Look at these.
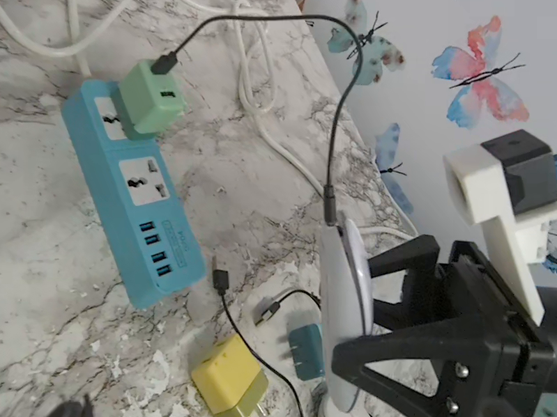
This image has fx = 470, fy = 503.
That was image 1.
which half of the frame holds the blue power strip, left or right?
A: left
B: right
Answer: A
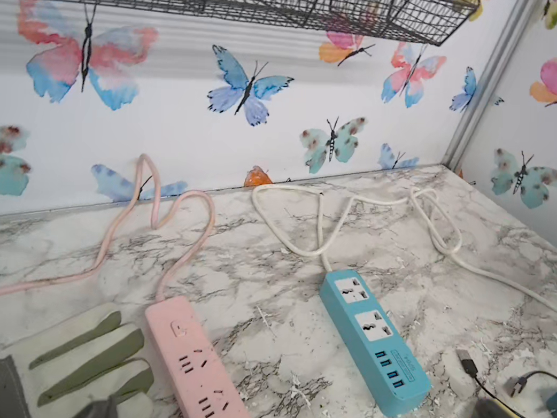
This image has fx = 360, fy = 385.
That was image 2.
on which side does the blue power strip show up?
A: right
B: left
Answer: A
